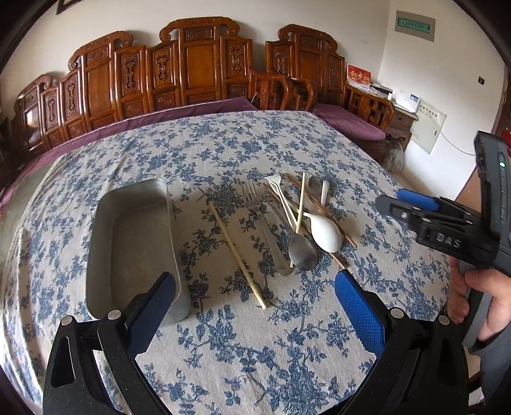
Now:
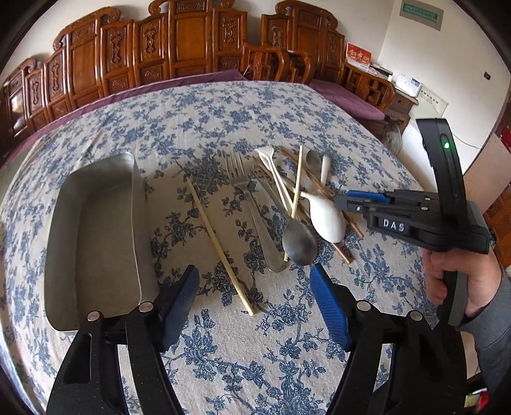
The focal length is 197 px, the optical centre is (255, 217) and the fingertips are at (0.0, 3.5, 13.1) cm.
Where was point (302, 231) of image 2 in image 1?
[305, 244]
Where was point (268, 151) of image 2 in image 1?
[276, 178]
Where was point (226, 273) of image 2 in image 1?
[244, 277]
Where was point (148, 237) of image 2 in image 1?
[178, 249]
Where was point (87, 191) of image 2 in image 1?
[119, 209]
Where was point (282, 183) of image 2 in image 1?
[288, 205]
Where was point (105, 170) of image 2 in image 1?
[139, 193]
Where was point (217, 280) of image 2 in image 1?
[237, 282]
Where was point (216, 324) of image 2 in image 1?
[235, 316]
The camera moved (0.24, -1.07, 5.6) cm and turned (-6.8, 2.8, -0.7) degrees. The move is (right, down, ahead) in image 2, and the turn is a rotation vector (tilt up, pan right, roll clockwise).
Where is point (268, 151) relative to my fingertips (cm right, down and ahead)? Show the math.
In image 1: (276, 178)
Lens distortion: small
Without the rotation = (276, 178) rotated by (6.8, -2.8, 0.7) degrees = (267, 153)
Parallax in y = 153 - 151 = 2 px, too small to triangulate
Depth by eye: about 28.6 cm
Right of the camera: about 2.0 cm
Down from the camera: about -10.0 cm
Offset = (right, down, depth) - fingertips = (2.0, -10.0, 28.6) - (0.0, 3.5, 13.1) = (2.0, -13.5, 15.5) cm
Between the fingers? no
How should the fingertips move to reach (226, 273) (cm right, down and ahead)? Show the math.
In image 1: (244, 277)
Lens distortion: small
Without the rotation = (244, 277) rotated by (6.8, -2.8, 0.7) degrees = (234, 252)
Parallax in y = 252 - 273 = -21 px
Pixels from centre = 252 - 217 = 35 px
Depth = (focal length * move down - pixels from centre * move ahead) / parallax = (197 * (-1.07) - 35 * 5.6) / (-21) = (-210.79 - 196) / (-21) = -406.79 / (-21) = 19.4 cm
Right of the camera: about -2.9 cm
Down from the camera: about 5.8 cm
Offset = (right, down, depth) - fingertips = (-2.9, 5.8, 19.4) - (0.0, 3.5, 13.1) = (-2.9, 2.3, 6.3) cm
Between the fingers? no
